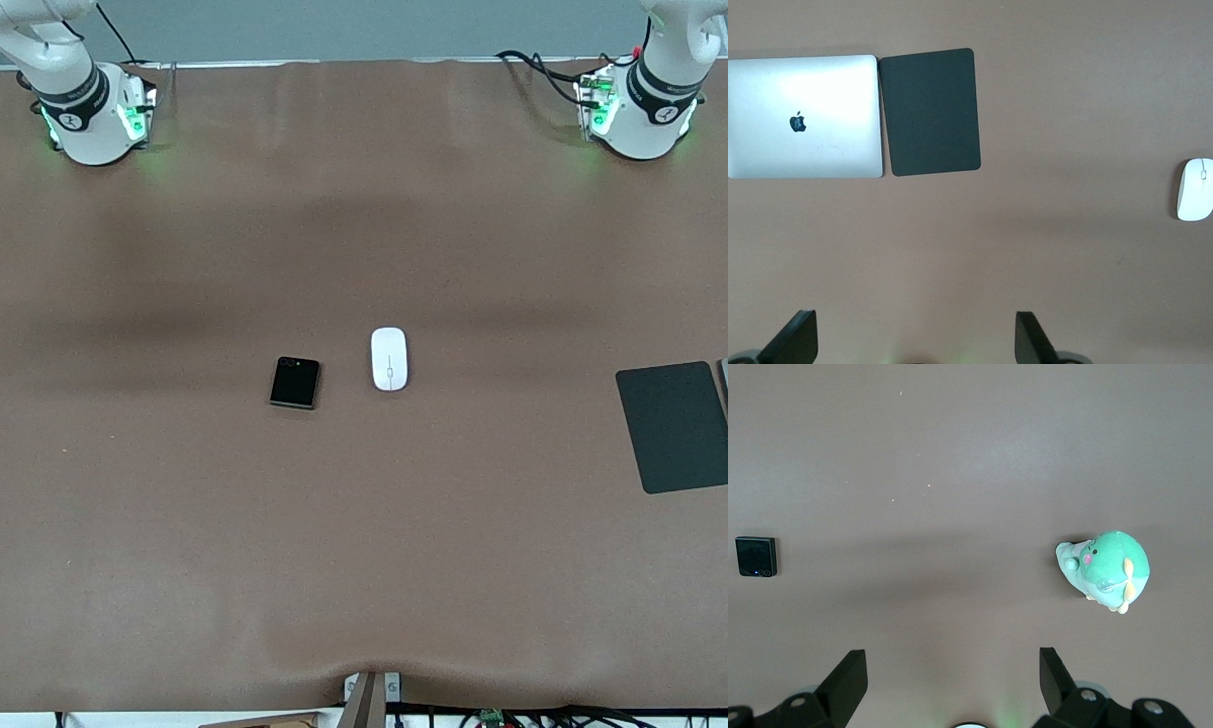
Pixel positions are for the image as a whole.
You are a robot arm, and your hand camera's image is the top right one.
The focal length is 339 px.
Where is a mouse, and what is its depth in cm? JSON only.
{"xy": [1195, 189], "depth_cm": 57.9}
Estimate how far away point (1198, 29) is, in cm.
54.2
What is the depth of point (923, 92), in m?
0.588
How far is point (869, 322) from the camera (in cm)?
70.8
